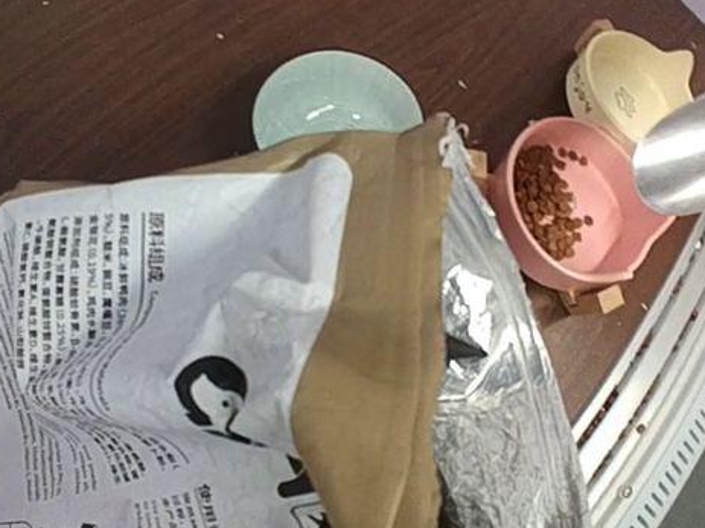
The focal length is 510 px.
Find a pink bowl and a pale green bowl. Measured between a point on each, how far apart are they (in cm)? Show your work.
Pink bowl: at (614, 244), depth ≈ 36.6 cm
Pale green bowl: at (326, 90), depth ≈ 34.4 cm
Offset across the image ≈ 24.5 cm
Depth offset = 36.6 - 34.4 = 2.2 cm
Distance = √(offset across the image² + depth offset²) = √(24.5² + 2.2²) = 24.6 cm
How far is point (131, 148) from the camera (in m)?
0.349
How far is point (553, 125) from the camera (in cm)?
35.9
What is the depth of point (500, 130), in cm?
40.8
